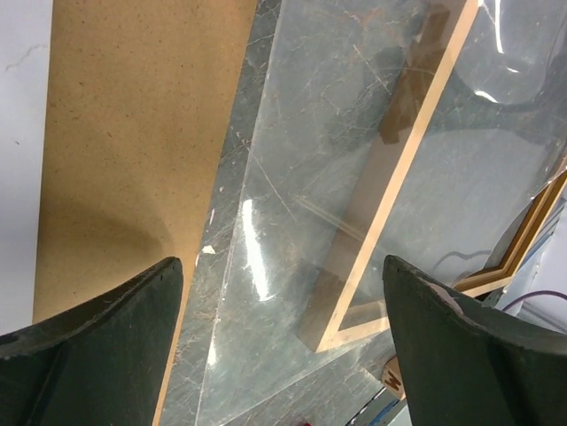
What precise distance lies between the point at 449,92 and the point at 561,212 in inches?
22.95

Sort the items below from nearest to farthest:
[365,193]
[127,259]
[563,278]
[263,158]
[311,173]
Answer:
[127,259]
[263,158]
[311,173]
[365,193]
[563,278]

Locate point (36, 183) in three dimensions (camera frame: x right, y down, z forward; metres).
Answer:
(-0.074, -0.009, 0.114)

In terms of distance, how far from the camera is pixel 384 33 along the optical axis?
7.35 inches

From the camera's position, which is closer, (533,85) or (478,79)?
(478,79)

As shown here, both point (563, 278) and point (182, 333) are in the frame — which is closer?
point (182, 333)

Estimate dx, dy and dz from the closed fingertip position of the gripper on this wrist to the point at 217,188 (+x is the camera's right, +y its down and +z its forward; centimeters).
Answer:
(-2.7, -3.0, 1.5)

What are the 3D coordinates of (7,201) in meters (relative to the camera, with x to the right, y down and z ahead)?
(-0.080, -0.003, 0.111)

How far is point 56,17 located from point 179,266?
84 millimetres

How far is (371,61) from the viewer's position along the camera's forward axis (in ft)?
0.623

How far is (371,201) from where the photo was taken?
0.220m

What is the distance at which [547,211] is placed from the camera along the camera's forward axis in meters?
0.509

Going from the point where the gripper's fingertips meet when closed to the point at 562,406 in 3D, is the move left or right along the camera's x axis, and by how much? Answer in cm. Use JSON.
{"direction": "right", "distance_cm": 4.1}

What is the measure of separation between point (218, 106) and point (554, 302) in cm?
83.0

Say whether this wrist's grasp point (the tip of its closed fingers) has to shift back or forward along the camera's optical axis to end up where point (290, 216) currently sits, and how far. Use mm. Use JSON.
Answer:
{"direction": "forward", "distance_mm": 53}

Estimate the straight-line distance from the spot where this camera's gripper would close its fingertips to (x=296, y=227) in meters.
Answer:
0.063

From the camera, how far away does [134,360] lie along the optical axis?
0.321 ft

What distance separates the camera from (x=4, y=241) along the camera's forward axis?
115 millimetres

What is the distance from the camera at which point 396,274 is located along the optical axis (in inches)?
4.88

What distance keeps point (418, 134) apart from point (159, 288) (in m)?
0.159

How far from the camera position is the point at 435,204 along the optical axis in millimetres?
312

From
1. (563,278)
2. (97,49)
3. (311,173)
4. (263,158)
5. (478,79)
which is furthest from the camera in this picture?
(563,278)

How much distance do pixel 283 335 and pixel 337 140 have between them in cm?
13.2

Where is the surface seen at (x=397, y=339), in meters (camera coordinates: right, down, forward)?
(0.037, 0.041, 0.124)

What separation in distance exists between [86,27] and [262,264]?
134mm

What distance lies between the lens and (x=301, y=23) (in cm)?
15.4

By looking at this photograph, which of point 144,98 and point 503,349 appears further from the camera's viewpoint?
point 144,98
